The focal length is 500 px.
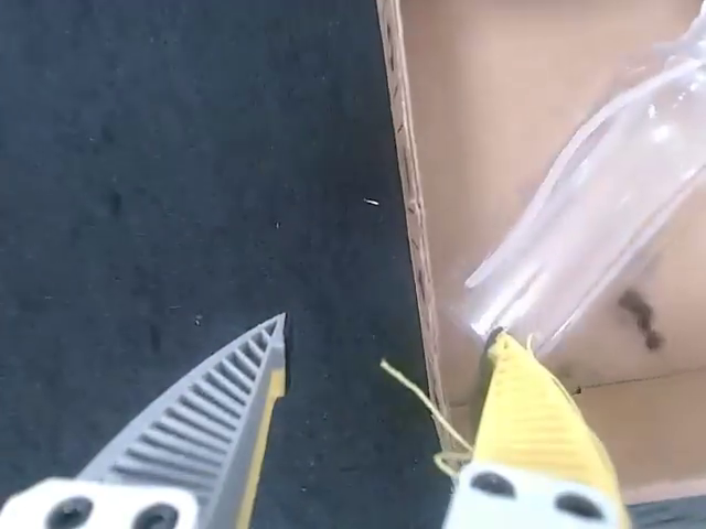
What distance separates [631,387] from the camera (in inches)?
6.52

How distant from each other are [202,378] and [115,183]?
0.087m

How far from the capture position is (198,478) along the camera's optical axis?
80mm

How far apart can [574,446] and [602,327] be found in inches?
3.47

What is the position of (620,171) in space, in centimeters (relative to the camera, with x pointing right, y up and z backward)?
(8.5, 2.6, -15.4)

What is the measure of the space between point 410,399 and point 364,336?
2.7 cm

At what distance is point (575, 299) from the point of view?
0.529 ft

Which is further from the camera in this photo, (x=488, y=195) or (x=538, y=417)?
(x=488, y=195)

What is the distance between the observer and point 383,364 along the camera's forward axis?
0.166 meters

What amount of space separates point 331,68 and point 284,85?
1.5cm

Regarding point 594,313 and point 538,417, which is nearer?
point 538,417

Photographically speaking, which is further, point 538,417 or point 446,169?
point 446,169

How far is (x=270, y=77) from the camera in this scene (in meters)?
0.153

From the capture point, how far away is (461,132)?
154 mm

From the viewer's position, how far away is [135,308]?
0.544 ft

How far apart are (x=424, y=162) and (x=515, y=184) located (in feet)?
0.096

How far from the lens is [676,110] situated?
15.0 cm

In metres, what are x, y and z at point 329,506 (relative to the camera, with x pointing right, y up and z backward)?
(-0.004, -0.087, -0.176)

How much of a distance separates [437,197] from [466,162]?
0.014 metres

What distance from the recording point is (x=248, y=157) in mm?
157

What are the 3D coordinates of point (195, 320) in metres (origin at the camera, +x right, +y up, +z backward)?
(-0.048, -0.021, -0.166)
